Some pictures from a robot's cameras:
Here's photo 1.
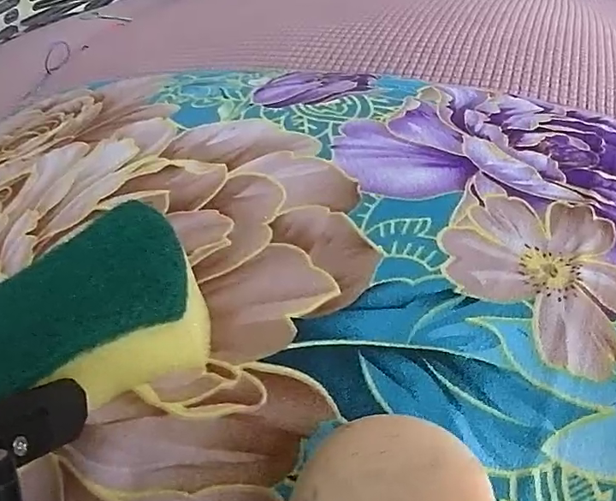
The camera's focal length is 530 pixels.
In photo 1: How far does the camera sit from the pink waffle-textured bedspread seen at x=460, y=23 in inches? The pink waffle-textured bedspread seen at x=460, y=23 sits about 16.4 inches away.
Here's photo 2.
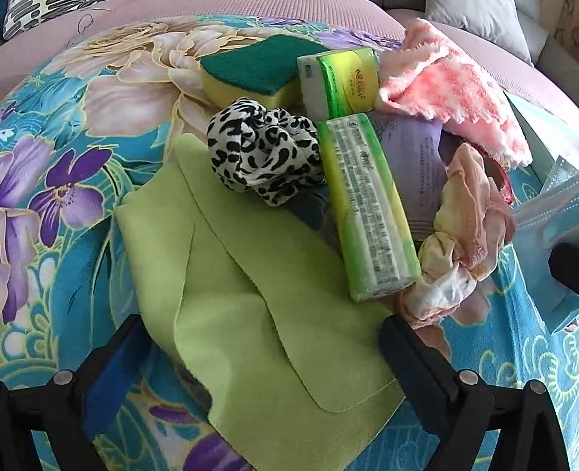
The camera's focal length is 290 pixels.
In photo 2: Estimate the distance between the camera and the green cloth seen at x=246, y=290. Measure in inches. The green cloth seen at x=246, y=290 sits about 4.4 inches away.
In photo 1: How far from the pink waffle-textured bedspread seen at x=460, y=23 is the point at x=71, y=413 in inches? 16.4 inches
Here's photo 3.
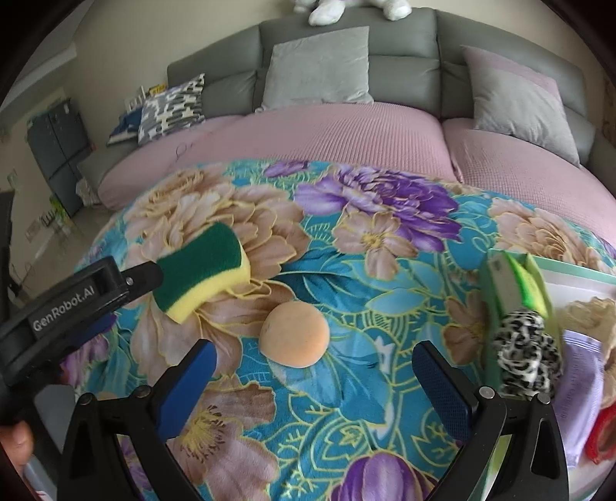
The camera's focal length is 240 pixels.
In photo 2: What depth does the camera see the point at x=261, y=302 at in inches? Somewhere near 4.3 inches.
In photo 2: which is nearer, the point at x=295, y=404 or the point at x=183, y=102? The point at x=295, y=404, by the look of it.
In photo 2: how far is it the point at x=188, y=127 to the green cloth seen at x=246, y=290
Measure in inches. Around 4.8 inches.
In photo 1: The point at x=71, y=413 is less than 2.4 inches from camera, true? Nope
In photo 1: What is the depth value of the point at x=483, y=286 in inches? 6.7 inches from the camera.
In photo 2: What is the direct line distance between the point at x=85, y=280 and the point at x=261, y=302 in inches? Best guess: 3.3 inches.
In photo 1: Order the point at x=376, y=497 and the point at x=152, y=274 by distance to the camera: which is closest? Should be the point at x=376, y=497.
